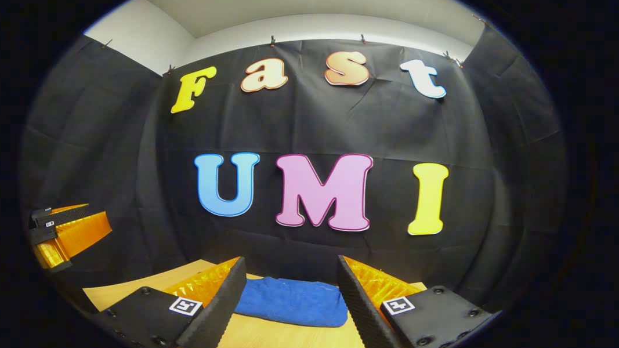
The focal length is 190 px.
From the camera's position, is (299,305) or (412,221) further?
(412,221)

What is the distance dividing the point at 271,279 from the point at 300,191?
1.515 feet

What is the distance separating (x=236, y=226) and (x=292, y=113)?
0.586 meters

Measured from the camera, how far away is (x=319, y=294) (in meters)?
0.575

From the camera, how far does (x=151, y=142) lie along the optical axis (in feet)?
2.315

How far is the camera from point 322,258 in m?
0.656

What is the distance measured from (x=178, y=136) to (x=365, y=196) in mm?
934

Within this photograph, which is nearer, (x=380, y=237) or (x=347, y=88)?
(x=380, y=237)

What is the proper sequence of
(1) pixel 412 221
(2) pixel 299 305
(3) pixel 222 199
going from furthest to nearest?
1. (3) pixel 222 199
2. (1) pixel 412 221
3. (2) pixel 299 305

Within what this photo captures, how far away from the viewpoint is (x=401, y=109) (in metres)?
0.682

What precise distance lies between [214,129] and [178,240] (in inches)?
27.21

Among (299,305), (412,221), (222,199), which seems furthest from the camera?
(222,199)

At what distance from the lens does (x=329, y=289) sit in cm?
60.7

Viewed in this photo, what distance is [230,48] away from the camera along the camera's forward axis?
3.044 ft

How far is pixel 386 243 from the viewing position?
0.619m

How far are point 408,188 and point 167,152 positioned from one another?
1141mm

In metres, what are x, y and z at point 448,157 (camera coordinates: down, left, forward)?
(-0.083, -0.590, 0.621)

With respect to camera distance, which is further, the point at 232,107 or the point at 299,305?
the point at 232,107

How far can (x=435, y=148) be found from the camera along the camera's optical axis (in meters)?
0.635

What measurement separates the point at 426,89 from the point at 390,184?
1.931 feet

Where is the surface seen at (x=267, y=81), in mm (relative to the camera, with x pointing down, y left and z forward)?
(-514, 193, 788)

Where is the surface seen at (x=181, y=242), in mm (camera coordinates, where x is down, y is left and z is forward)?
(412, 664, 750)

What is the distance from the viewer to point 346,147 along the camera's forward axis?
672 millimetres
